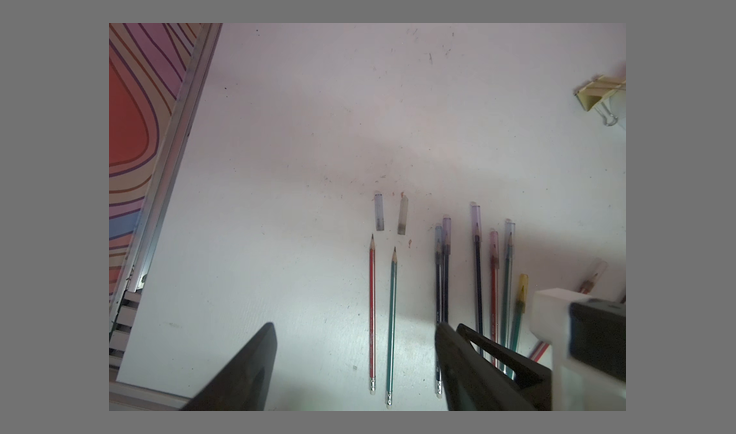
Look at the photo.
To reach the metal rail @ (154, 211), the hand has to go left.
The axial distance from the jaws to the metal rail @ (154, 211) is 215 millimeters.
